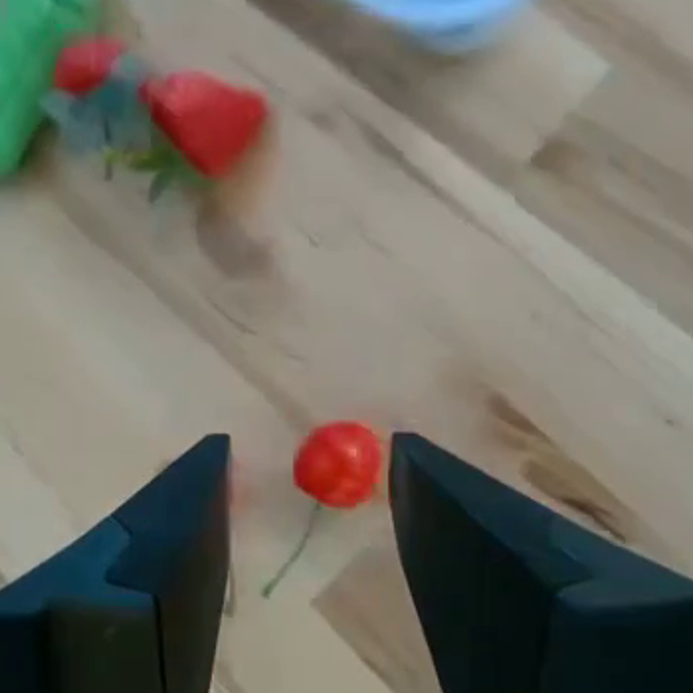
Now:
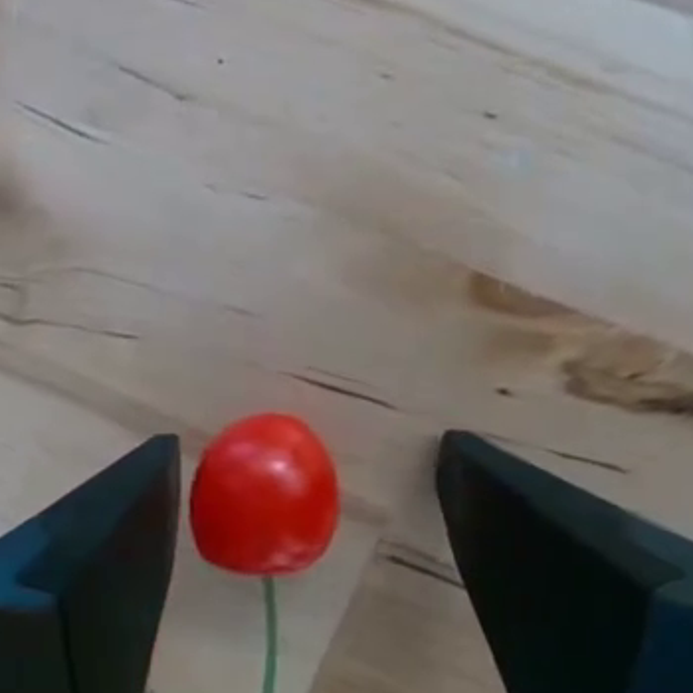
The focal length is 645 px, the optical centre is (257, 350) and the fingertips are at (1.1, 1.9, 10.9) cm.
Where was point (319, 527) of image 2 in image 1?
[366, 488]
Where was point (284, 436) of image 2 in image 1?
[359, 436]
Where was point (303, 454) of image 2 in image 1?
[367, 448]
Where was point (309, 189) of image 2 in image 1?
[428, 320]
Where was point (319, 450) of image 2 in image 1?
[375, 448]
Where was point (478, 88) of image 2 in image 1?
[532, 297]
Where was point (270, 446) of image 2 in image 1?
[351, 438]
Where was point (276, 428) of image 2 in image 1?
[356, 430]
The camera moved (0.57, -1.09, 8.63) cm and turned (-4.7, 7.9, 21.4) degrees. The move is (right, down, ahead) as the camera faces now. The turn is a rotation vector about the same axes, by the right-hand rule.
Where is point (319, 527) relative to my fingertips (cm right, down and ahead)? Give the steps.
Match in image 1: (366, 488)
Lens distortion: small
Corrected for the turn = (366, 488) rotated by (4.7, -7.9, -21.4) degrees = (309, 401)
Parallax in y = 401 - 527 = -126 px
Pixels from centre = 401 - 350 = 51 px
Depth = (focal length * move down - pixels from centre * move ahead) / parallax = (645 * (-1.09) - 51 * 8.63) / (-126) = (-703.05 - 440.13) / (-126) = -1143.18 / (-126) = 9.1 cm
Right of the camera = (x - centre x) * depth / focal length = (319 - 257) * 9.1 / 645 = 0.9 cm
Down from the camera = (y - centre y) * depth / focal length = (527 - 350) * 9.1 / 645 = 2.5 cm
Offset = (right, down, depth) - fingertips = (0.9, 2.5, 9.1) - (1.1, 1.9, 10.9) = (-0.2, 0.6, -1.8) cm
If I closed now, would that point be between the fingertips? yes
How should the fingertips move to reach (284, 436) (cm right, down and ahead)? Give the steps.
Match in image 1: (359, 436)
Lens distortion: small
Corrected for the turn = (359, 436) rotated by (4.7, -7.9, -21.4) degrees = (285, 357)
Parallax in y = 357 - 436 = -79 px
Pixels from centre = 357 - 350 = 7 px
Depth = (focal length * move down - pixels from centre * move ahead) / parallax = (645 * (-1.09) - 7 * 8.63) / (-79) = (-703.05 - 60.41) / (-79) = -763.46 / (-79) = 9.7 cm
Right of the camera = (x - centre x) * depth / focal length = (284 - 257) * 9.7 / 645 = 0.4 cm
Down from the camera = (y - centre y) * depth / focal length = (436 - 350) * 9.7 / 645 = 1.3 cm
Offset = (right, down, depth) - fingertips = (0.4, 1.3, 9.7) - (1.1, 1.9, 10.9) = (-0.7, -0.6, -1.2) cm
If I closed now, would that point be between the fingertips? yes
